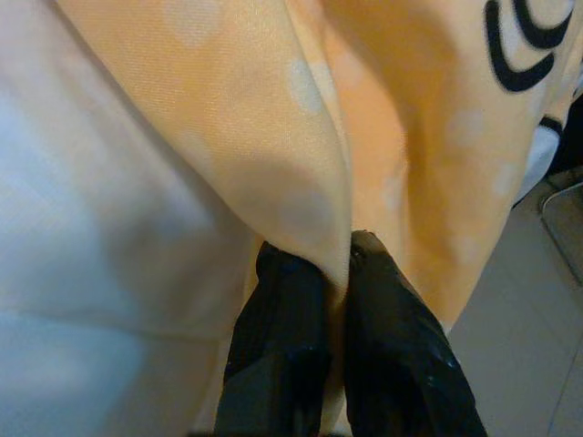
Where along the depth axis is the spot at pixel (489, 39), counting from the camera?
It's 9.5 cm away.
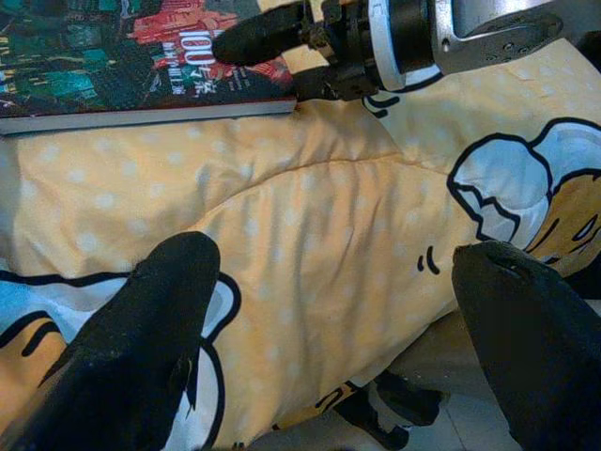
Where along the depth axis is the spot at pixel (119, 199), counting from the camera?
It's 23.7 cm away.
